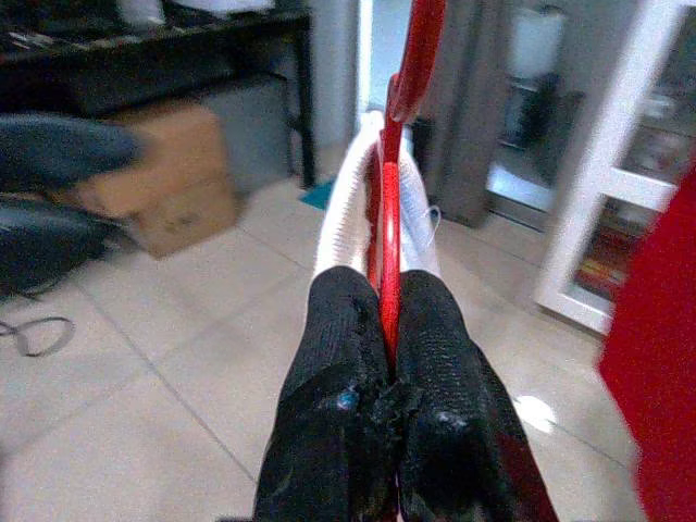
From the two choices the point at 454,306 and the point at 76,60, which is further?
the point at 76,60

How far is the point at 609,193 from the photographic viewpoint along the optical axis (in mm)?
982

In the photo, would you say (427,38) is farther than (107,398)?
No

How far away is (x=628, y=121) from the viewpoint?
908 mm

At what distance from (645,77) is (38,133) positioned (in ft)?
3.422

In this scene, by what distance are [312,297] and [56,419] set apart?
3.933 feet

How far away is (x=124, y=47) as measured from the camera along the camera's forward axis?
3.598ft

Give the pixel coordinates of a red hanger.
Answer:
(394, 175)

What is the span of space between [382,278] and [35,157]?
13.9 centimetres

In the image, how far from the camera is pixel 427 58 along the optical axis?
0.248 feet

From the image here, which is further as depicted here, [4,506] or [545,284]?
[545,284]

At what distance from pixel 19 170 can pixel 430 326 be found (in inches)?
6.17

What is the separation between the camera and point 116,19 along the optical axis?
1.157 metres

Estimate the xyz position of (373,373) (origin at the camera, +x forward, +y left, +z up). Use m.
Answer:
(0.064, -0.004, -0.017)

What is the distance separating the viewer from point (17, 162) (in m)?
0.150

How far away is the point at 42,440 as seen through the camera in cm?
96.5

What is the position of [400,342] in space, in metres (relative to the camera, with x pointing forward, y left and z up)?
(0.072, -0.009, -0.014)

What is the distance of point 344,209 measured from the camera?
0.147 metres
